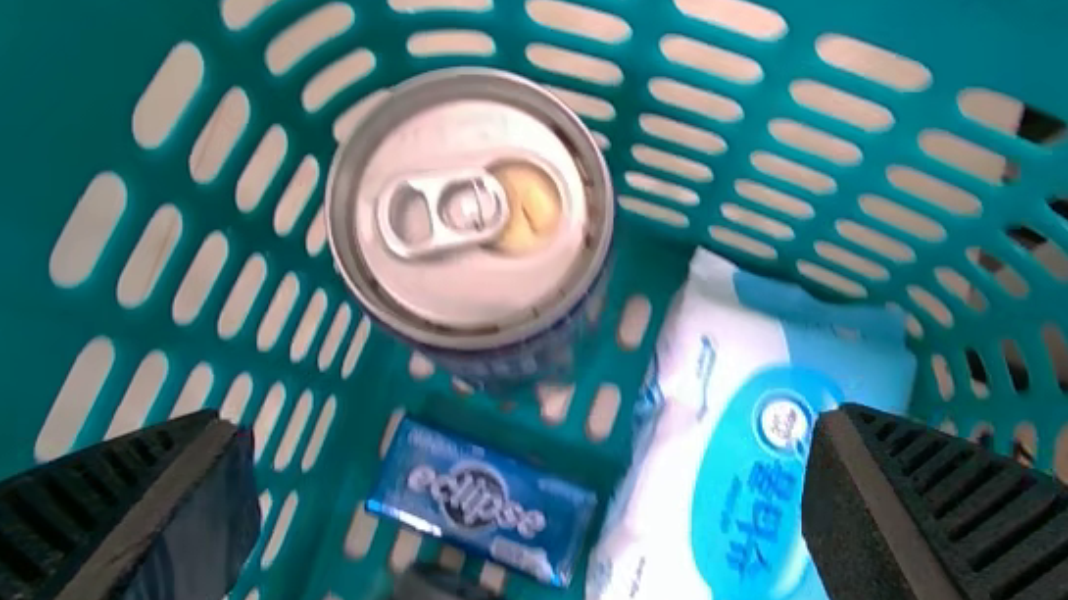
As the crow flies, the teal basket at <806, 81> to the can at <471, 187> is 9.2 centimeters.
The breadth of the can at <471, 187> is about 5.7 centimeters.
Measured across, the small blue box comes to 3.5 centimeters.
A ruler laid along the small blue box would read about 7.5 centimeters.
